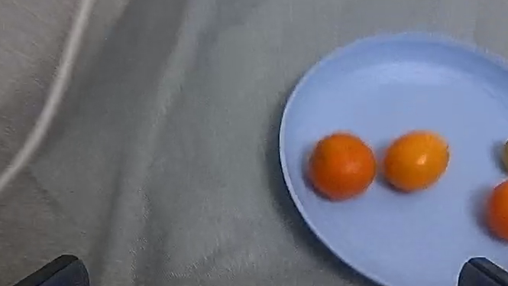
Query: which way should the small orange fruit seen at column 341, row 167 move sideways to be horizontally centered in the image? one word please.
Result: Left.
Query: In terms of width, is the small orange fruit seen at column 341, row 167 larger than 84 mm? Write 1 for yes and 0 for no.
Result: 0
